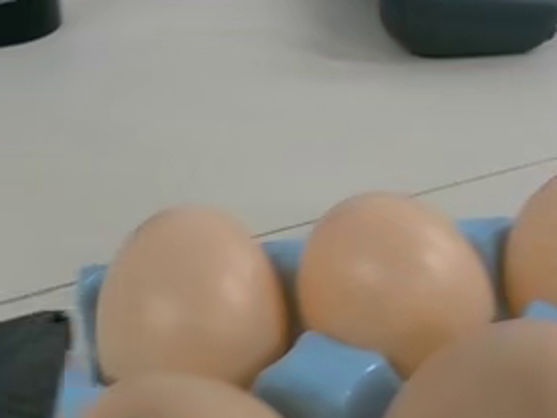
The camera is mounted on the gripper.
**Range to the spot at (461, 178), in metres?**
Roughly 0.281 m.

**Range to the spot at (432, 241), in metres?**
Roughly 0.150 m.

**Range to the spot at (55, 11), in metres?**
Roughly 0.407 m.

